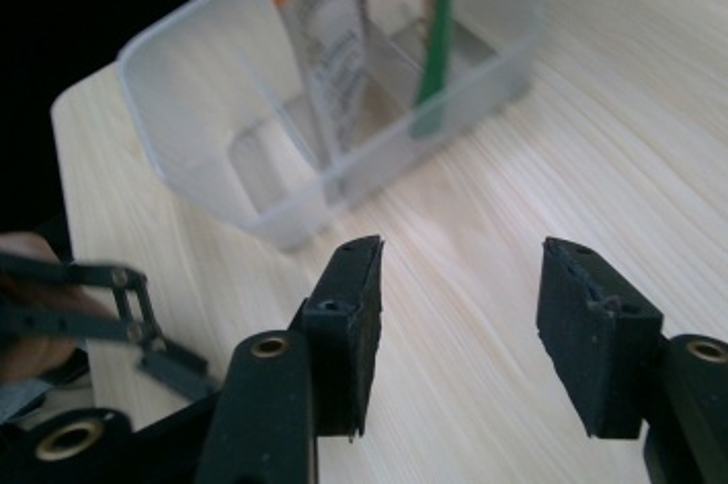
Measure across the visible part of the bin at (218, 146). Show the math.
Physical size ≈ 20.5 cm
Edge pixels: (136, 121), (480, 121)
Size in pixels = 480 − 136 = 344 px
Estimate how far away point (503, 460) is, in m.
0.21
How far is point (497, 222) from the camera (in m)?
0.27
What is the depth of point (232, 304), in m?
0.28
